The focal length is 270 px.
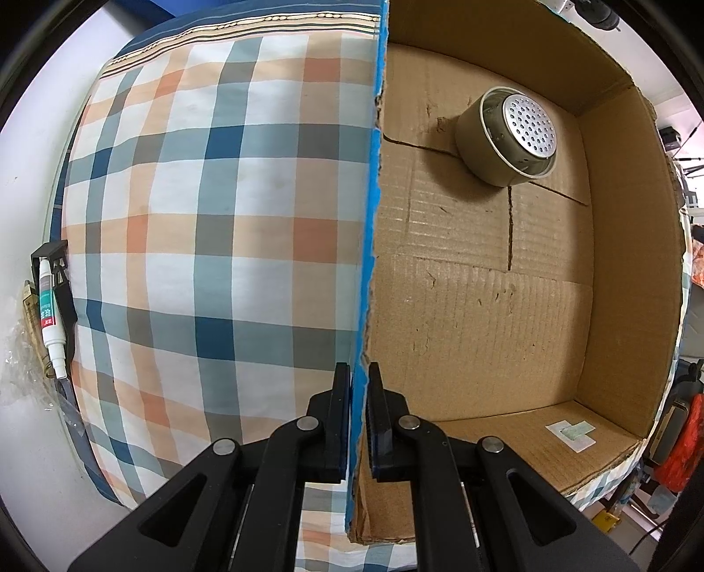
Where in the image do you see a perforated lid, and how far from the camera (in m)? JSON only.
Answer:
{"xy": [530, 126], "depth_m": 0.120}

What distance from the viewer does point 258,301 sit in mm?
180

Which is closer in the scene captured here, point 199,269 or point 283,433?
point 283,433

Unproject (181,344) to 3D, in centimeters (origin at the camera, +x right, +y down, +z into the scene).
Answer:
(-13.3, 3.6, 17.5)

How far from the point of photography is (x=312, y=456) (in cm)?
6.8

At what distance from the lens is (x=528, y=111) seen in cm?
11.8

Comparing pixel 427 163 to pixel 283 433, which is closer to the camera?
pixel 283 433

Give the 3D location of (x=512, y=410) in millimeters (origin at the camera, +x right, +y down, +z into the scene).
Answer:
(142, 101, 196)

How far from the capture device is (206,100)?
157 mm

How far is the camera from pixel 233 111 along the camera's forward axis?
0.531 feet

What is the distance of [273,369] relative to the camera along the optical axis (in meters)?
0.185

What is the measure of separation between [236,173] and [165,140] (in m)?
0.085

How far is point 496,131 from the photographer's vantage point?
0.422 ft

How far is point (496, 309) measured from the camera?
0.616 ft

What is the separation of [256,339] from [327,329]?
0.169ft

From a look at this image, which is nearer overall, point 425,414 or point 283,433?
point 283,433

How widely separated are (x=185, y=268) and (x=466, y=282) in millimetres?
206

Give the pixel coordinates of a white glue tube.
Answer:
(50, 317)

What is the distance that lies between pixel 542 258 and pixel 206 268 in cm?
27.1

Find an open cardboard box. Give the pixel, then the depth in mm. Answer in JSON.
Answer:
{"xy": [484, 308], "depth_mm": 187}
